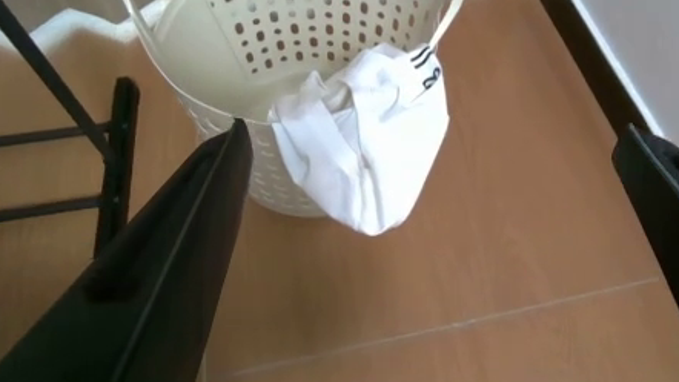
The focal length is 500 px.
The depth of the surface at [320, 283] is 84.7 centimeters.
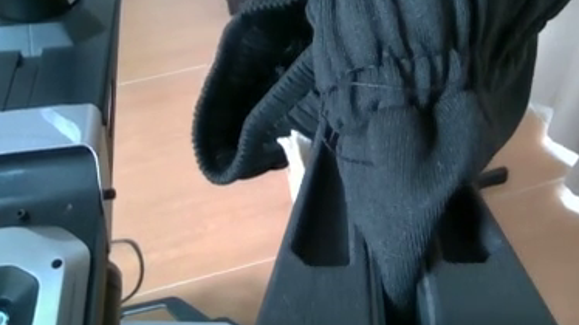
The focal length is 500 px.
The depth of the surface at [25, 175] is 46.7 centimeters.
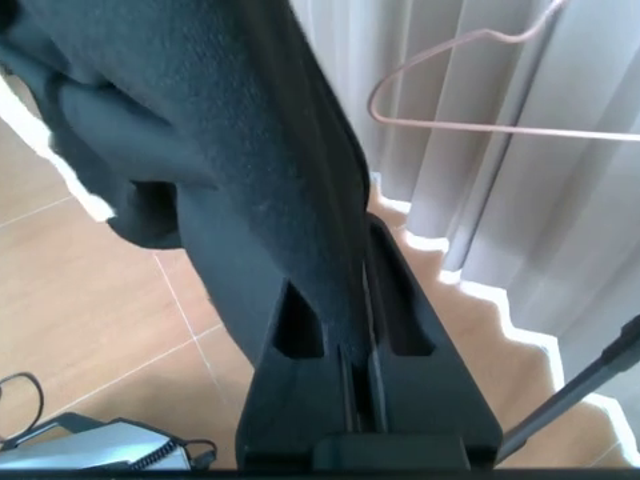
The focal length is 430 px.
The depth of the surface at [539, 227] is 107.8 centimeters.
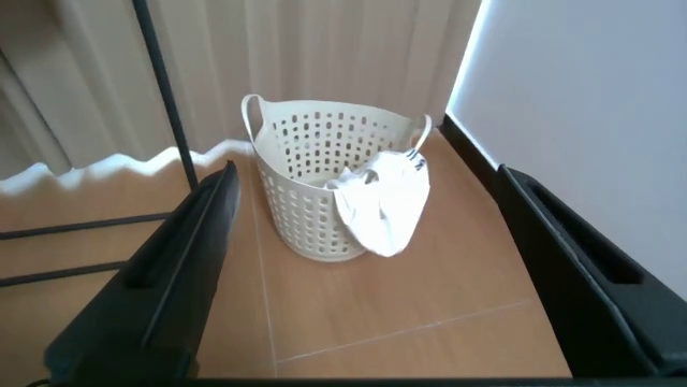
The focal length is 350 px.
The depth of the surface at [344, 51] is 120.6 centimeters.
